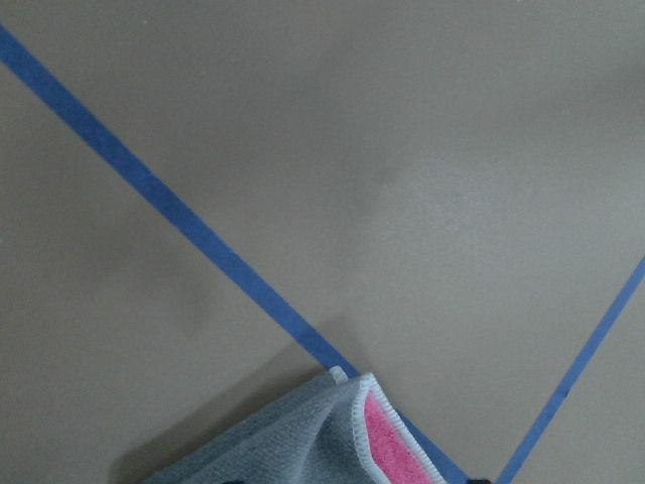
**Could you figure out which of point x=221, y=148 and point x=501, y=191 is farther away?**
Point x=501, y=191.

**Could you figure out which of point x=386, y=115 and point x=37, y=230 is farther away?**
Point x=386, y=115.

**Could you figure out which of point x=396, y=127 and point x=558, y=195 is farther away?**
Point x=558, y=195.

